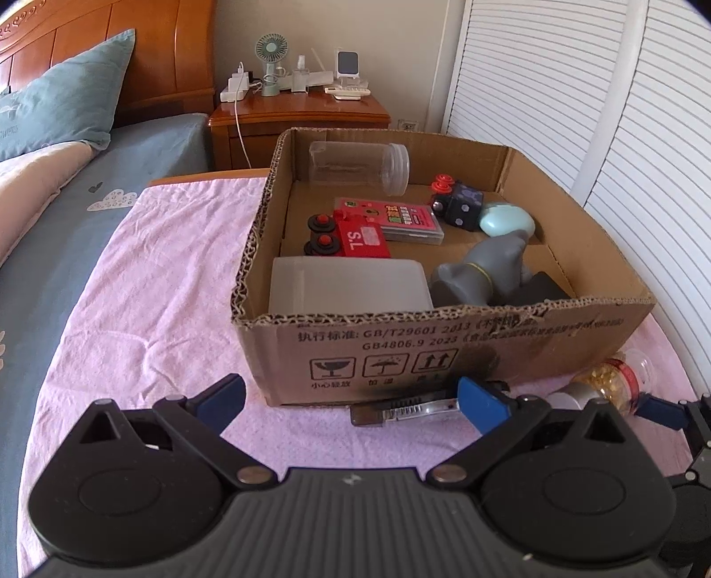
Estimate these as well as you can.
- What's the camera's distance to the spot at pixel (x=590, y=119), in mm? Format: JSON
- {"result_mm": 471}
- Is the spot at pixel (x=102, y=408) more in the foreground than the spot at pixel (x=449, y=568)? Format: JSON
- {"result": false}
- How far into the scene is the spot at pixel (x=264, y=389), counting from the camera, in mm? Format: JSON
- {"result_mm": 155}
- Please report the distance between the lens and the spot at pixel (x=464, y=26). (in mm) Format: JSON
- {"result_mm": 824}
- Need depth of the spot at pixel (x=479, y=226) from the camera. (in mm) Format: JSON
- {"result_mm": 282}
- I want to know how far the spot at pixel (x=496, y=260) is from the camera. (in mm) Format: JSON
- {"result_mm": 184}
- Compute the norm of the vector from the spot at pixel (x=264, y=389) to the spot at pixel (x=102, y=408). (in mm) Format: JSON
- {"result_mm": 88}
